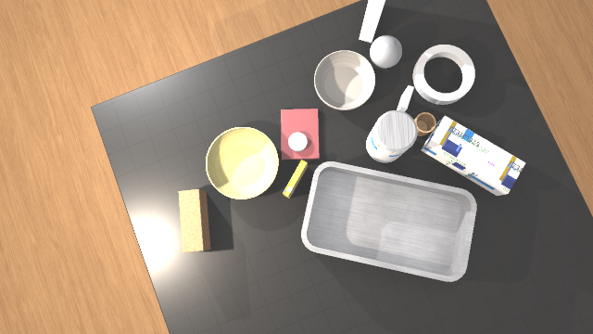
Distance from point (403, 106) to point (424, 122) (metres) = 0.081
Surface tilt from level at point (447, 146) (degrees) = 0
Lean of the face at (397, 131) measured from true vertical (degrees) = 90
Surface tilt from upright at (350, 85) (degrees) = 90
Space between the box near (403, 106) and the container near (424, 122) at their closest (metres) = 0.022
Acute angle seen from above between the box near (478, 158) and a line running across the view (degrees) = 32
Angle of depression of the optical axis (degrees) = 82
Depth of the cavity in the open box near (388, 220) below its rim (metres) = 0.055
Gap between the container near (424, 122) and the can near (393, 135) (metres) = 0.020
